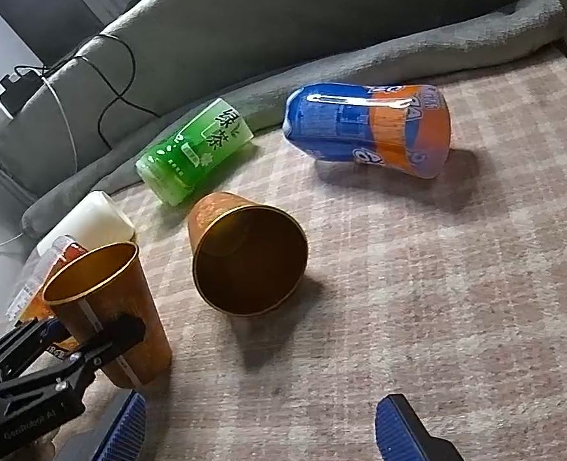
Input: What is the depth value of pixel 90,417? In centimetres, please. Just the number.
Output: 27.0
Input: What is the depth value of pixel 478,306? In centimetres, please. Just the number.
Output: 19.2
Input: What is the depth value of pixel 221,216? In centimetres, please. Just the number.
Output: 22.9
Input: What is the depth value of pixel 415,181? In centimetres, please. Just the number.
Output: 28.1
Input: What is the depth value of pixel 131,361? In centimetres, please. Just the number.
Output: 24.0
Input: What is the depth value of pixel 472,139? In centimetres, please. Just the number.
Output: 28.2
